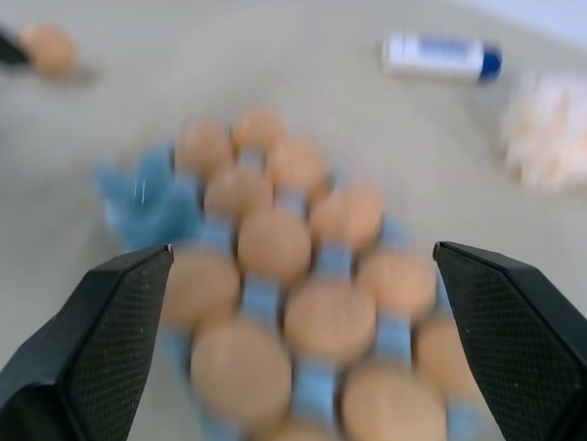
Prompt: which one is more distant the spot at <151, 283> or the spot at <201, 134>
Response: the spot at <201, 134>

Prompt: How much distance separates the camera from the spot at <539, 389>?
Response: approximately 0.063 meters

Prompt: How far off is the spot at <164, 274> from whoever took this picture?
Response: approximately 0.097 meters

Prompt: How far is the spot at <118, 369> from where the picture was taken?
Response: approximately 0.068 meters

